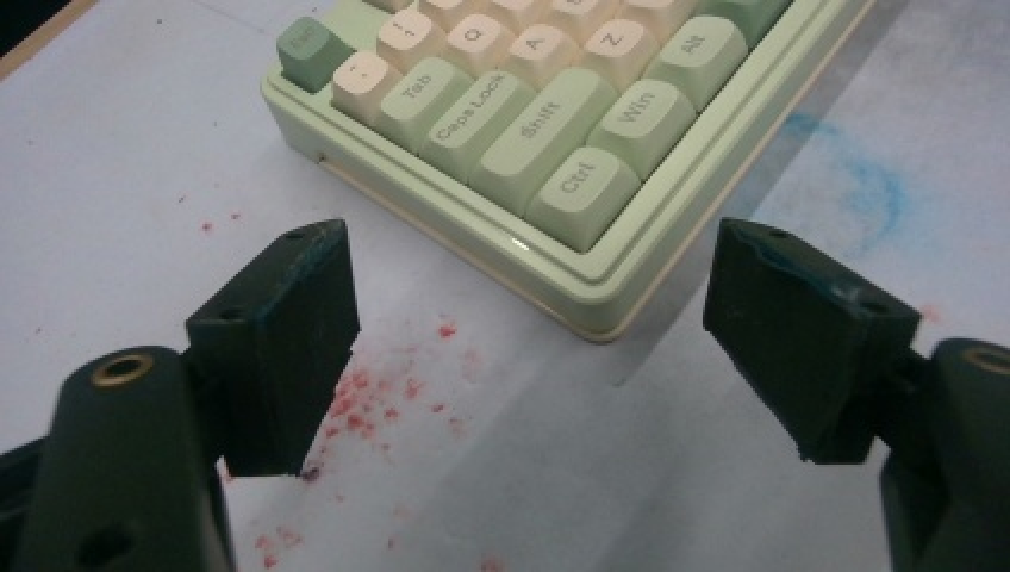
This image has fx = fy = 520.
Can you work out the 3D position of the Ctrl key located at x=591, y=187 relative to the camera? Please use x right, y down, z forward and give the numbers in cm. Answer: (1.9, -2.2, 11.4)
